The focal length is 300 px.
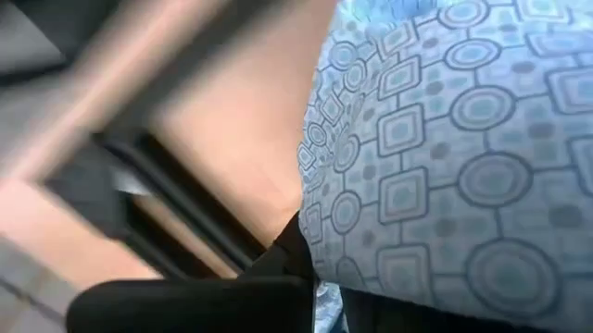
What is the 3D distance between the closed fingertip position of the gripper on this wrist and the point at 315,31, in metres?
0.10

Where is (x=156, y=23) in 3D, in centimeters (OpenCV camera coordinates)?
(-7.1, -7.3, 14.9)

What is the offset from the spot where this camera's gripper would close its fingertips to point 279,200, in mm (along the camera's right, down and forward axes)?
(-23, 2, 93)

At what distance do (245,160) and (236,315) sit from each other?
0.523 feet

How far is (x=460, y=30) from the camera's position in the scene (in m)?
0.07

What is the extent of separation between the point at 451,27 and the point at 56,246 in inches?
11.86

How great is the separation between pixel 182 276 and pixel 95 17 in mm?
178

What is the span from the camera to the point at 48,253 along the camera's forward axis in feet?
0.81

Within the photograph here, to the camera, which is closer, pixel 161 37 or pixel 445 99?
pixel 445 99

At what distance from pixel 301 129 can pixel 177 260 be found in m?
0.14

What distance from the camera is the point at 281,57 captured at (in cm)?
16.0

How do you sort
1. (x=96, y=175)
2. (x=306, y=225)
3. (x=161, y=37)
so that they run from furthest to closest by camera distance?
1. (x=96, y=175)
2. (x=161, y=37)
3. (x=306, y=225)

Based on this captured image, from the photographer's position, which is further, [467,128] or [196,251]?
[196,251]

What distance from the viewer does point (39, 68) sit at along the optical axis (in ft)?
0.60

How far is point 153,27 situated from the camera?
0.491 ft

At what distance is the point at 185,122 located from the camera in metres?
0.18

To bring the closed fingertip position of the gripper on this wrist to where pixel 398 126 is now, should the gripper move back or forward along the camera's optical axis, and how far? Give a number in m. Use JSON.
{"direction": "back", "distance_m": 0.045}

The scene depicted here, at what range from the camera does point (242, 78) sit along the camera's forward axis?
0.17m

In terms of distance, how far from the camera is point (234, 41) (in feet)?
0.51

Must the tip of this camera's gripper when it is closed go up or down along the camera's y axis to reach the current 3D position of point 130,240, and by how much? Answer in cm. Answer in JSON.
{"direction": "down", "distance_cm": 3.1}

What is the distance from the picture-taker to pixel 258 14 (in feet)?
0.48

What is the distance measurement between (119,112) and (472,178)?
178 mm

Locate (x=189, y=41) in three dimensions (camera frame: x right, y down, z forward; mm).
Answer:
(-54, -63, 147)

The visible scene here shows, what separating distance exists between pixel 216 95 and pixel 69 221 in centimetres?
15.5

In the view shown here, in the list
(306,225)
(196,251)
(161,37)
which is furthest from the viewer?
(196,251)

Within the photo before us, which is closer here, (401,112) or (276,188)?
(401,112)

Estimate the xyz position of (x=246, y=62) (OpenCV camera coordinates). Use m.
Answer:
(-0.029, -0.058, 0.162)
